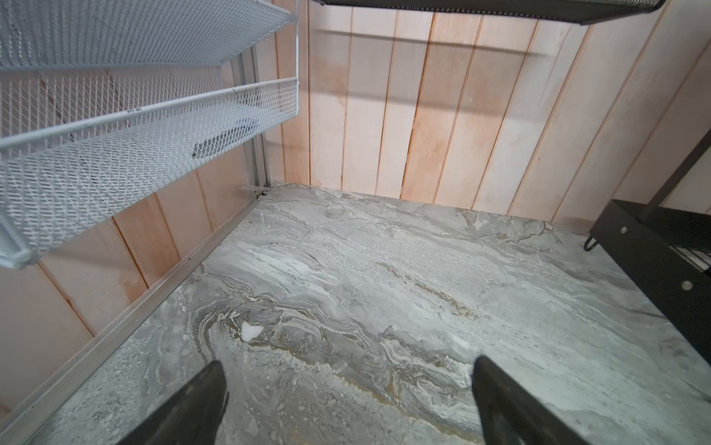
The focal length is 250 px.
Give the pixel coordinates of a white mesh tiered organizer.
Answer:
(115, 147)

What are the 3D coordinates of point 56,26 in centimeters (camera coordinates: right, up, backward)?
(-18.0, 11.8, -15.4)

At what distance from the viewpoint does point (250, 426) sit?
0.18m

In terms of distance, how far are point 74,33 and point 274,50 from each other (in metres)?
0.30

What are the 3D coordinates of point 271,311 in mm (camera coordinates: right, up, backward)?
(-78, -78, -255)

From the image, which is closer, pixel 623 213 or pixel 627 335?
pixel 627 335

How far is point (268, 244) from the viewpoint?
0.34 m

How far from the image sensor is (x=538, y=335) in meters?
0.25

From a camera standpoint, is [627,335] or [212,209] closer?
[627,335]

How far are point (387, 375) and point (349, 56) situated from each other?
0.42 metres

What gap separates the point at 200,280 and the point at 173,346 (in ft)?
0.25

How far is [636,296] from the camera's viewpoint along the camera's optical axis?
30.4cm

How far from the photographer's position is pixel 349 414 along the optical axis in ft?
0.62

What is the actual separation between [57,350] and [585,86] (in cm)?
70.6

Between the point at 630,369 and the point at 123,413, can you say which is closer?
the point at 123,413

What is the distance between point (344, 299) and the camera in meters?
0.27

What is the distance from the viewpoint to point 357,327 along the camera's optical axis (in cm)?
24.8

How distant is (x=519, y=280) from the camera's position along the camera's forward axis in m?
0.31
